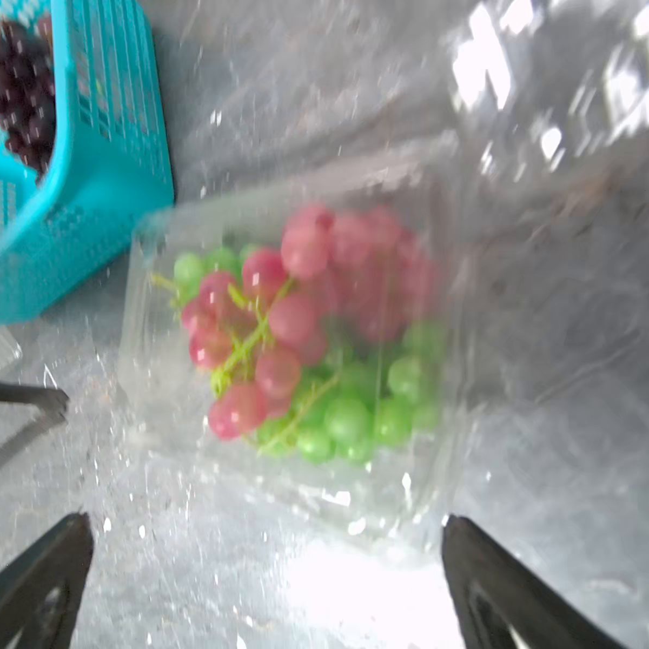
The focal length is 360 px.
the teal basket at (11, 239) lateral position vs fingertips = Left 0.16 m.
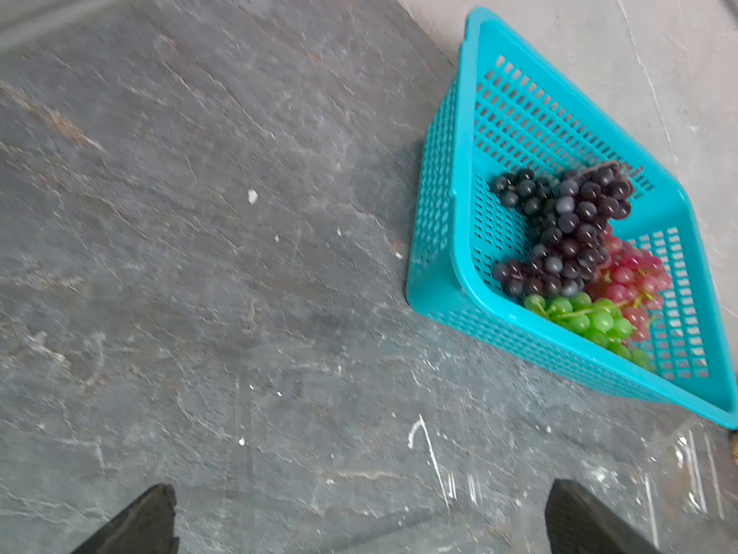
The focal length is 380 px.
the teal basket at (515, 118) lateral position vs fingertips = Right 0.15 m.
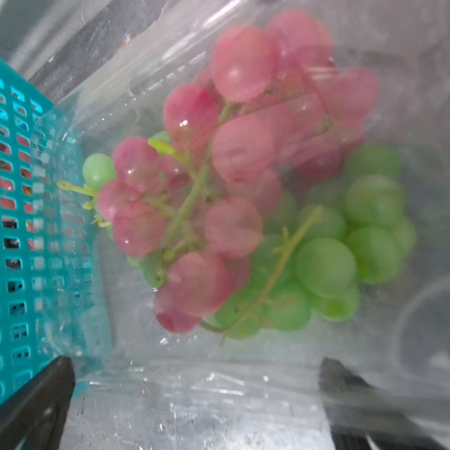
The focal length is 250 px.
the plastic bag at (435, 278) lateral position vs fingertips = Right 0.10 m.
